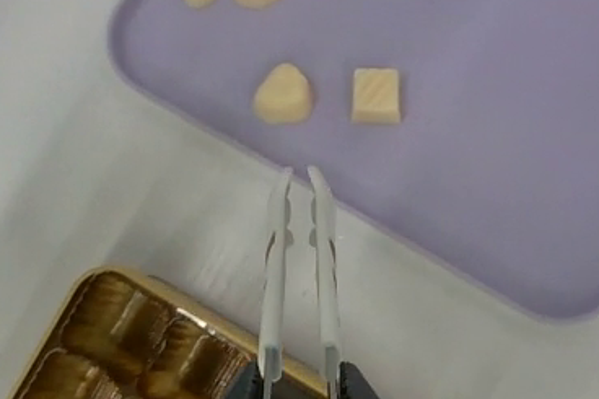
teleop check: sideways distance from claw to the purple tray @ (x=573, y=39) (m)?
Right: 0.147 m.

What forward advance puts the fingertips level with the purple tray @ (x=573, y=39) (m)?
Roughly 0.242 m.

